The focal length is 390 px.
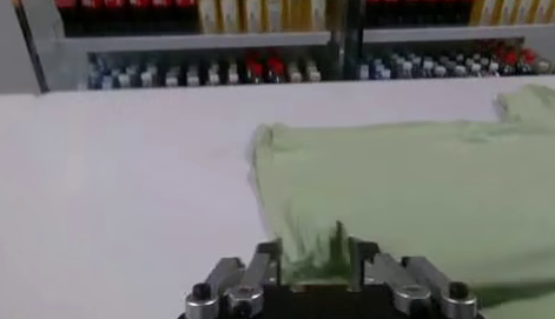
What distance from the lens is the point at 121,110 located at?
57.2 centimetres

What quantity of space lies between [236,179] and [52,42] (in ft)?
3.641

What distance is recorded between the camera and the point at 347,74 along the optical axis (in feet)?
4.288

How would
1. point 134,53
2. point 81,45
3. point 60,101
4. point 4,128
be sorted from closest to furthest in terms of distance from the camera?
point 4,128 < point 60,101 < point 81,45 < point 134,53

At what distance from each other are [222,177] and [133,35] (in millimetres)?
987

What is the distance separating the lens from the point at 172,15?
125.3 cm

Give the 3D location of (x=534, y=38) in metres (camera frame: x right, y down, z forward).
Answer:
(1.140, -0.538, 1.660)

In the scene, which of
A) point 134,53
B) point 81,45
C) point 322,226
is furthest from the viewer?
point 134,53

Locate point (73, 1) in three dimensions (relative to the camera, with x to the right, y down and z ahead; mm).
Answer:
(-619, -480, 1196)

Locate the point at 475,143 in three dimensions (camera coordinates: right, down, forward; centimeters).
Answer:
(24.1, -2.0, 46.1)

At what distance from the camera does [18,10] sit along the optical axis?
109.3cm

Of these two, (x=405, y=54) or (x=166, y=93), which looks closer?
(x=166, y=93)

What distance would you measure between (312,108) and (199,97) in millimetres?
181

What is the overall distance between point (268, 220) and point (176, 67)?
4.044 feet

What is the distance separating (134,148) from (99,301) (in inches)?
8.93

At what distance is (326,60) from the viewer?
1379 millimetres

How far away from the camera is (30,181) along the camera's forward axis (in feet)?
1.377

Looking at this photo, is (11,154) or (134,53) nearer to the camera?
(11,154)

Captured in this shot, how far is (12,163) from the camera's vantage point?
451 millimetres

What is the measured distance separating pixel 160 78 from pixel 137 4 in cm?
26.8

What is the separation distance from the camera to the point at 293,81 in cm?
138.7

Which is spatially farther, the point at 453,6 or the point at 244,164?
the point at 453,6

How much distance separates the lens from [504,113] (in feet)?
1.803
